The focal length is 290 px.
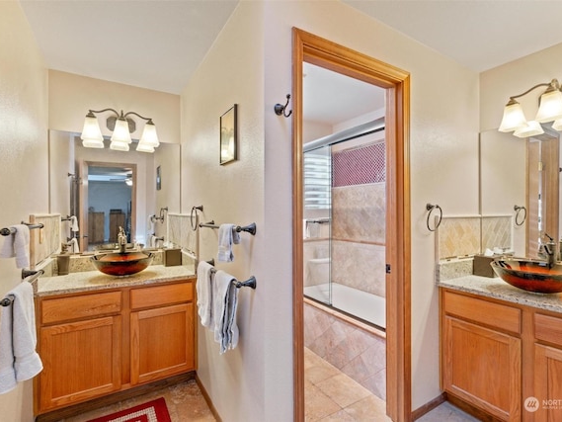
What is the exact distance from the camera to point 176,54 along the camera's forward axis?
6.73 ft

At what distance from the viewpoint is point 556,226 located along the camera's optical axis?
6.39 feet

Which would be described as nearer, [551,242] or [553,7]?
[553,7]

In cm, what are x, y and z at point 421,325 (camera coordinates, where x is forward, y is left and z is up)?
(195, -95, -77)

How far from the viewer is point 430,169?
1.99 meters

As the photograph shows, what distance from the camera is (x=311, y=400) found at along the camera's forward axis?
2.10m

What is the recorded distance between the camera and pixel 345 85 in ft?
8.87

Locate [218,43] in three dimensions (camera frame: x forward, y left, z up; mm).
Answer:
(1846, 398, 1069)

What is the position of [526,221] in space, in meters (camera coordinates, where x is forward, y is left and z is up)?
(2.10, -1.80, -0.08)

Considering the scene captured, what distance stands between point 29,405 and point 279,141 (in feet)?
7.01

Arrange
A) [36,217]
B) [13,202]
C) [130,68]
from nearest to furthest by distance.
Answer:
[13,202], [36,217], [130,68]

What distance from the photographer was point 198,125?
225cm

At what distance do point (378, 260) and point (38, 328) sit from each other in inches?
121

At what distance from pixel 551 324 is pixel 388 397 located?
3.43ft

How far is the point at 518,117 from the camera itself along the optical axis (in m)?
1.92

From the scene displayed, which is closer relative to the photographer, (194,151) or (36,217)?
(36,217)

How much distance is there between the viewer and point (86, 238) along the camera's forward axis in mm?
2400

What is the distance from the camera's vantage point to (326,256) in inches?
152

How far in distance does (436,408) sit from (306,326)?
1289 millimetres

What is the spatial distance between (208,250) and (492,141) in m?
2.31

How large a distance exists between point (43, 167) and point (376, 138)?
310 cm

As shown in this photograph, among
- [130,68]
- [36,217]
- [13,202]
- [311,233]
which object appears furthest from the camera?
[311,233]
